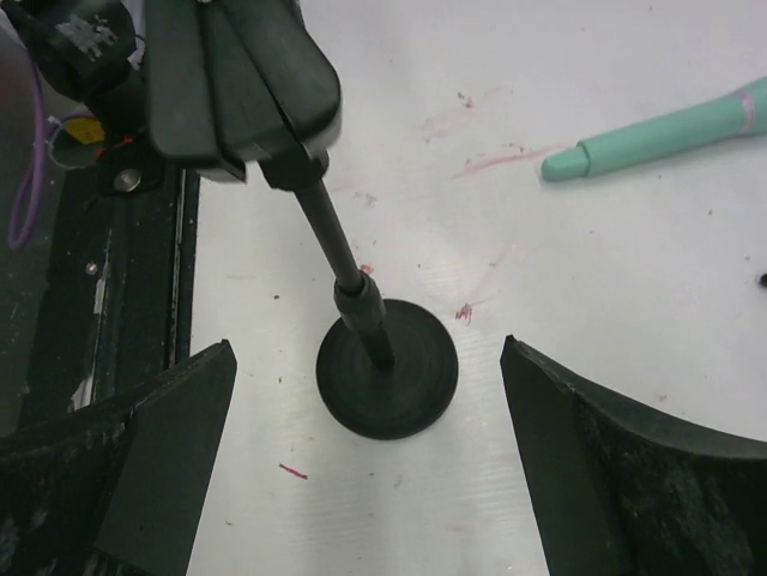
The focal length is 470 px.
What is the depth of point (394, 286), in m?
0.40
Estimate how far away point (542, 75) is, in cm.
48.3
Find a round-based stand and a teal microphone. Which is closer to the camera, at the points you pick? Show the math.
Round-based stand: at (390, 405), depth: about 34.4 cm
Teal microphone: at (738, 113), depth: about 39.0 cm
Comparison: 34.4 < 39.0
Answer: round-based stand
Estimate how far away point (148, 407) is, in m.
0.10
